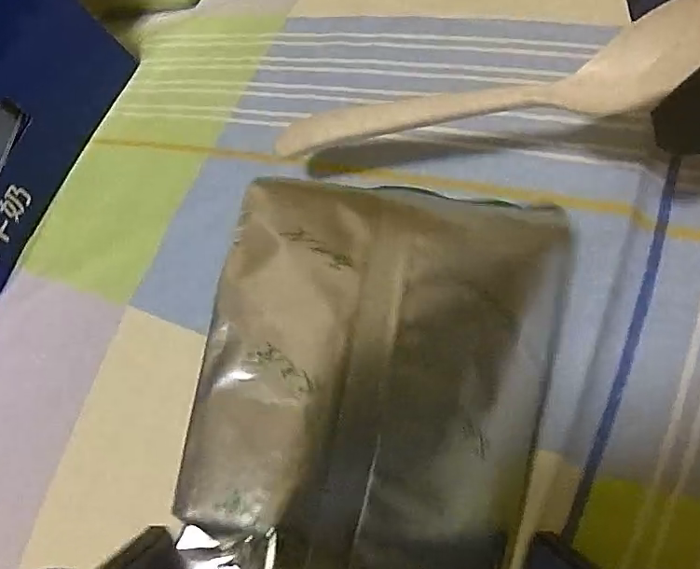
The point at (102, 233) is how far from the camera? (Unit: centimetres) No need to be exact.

27 centimetres

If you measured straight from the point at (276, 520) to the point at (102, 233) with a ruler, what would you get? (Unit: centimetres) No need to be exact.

20 centimetres

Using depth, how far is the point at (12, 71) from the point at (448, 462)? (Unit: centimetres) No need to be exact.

26 centimetres

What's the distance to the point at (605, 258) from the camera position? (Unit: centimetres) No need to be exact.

18 centimetres

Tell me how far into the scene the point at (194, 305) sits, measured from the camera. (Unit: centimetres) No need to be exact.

23 centimetres

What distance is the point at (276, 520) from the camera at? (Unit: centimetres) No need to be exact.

11 centimetres

